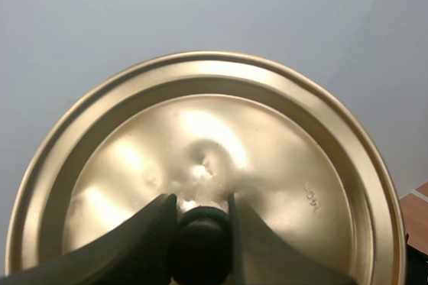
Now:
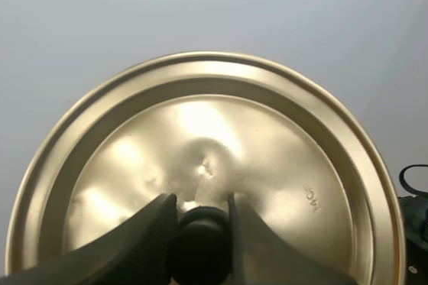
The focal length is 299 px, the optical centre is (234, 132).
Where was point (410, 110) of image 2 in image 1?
[388, 69]
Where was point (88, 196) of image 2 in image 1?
moved
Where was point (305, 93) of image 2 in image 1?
moved
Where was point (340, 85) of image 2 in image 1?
[315, 37]
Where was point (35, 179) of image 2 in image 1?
moved
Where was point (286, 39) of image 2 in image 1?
out of view
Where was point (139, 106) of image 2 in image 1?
moved
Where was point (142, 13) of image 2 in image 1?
out of view
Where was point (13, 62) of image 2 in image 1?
out of view
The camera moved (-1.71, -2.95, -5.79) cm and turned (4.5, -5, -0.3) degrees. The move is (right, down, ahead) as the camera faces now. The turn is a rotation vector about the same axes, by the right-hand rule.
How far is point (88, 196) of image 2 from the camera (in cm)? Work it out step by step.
In image 1: it moved, so can't triangulate
Depth by eye ~ 14.1 cm
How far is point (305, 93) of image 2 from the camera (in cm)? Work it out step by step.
In image 1: it moved, so can't triangulate
Depth by eye ~ 13.6 cm
